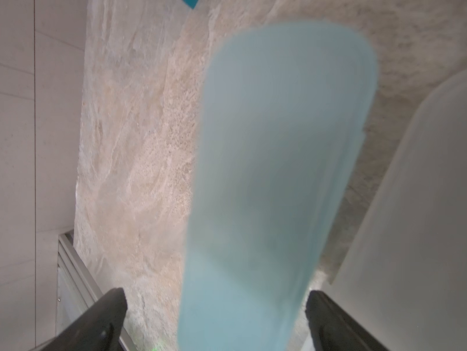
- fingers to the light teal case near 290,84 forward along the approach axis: 6.4 centimeters
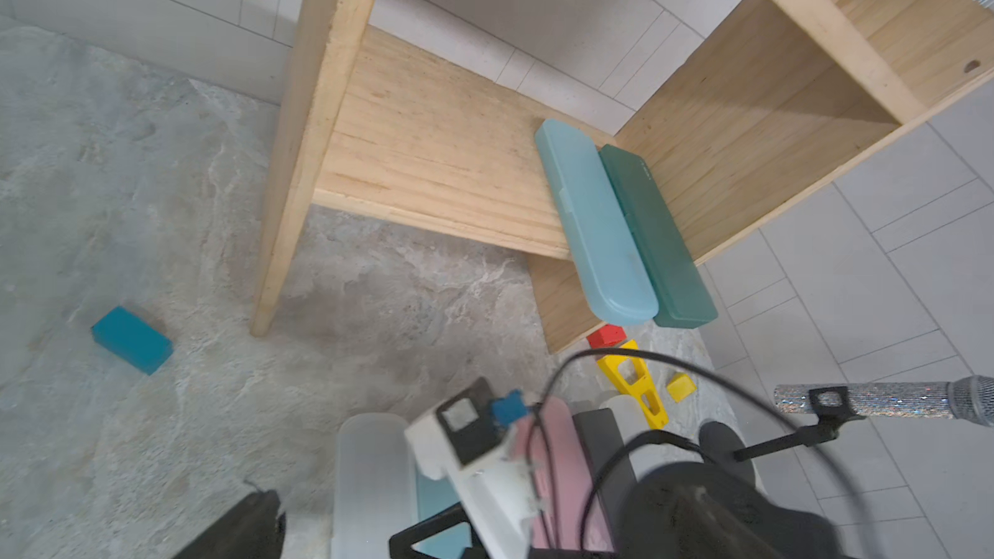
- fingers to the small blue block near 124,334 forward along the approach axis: 21.1 centimeters
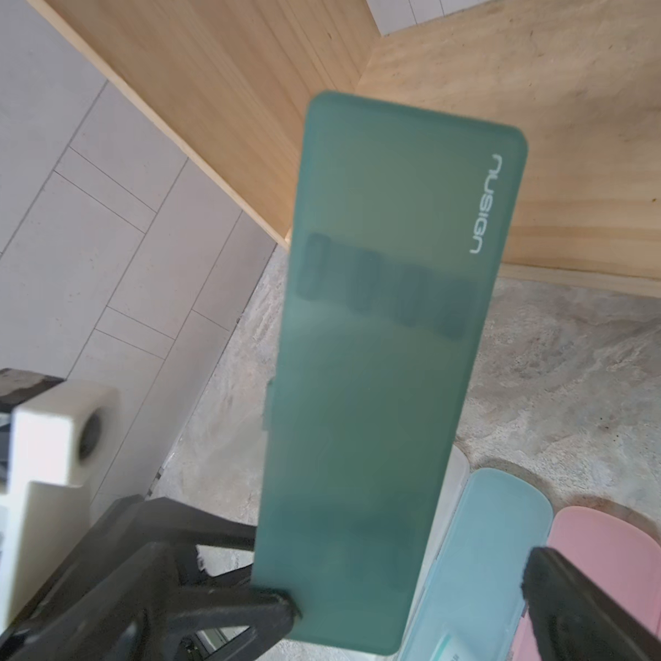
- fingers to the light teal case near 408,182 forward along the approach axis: 6.7 centimeters
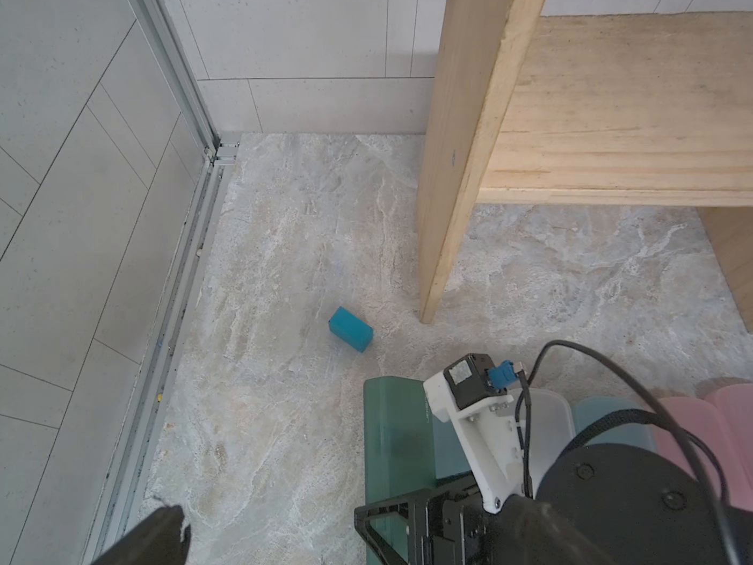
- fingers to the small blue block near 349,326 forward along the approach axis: 31.1 centimeters
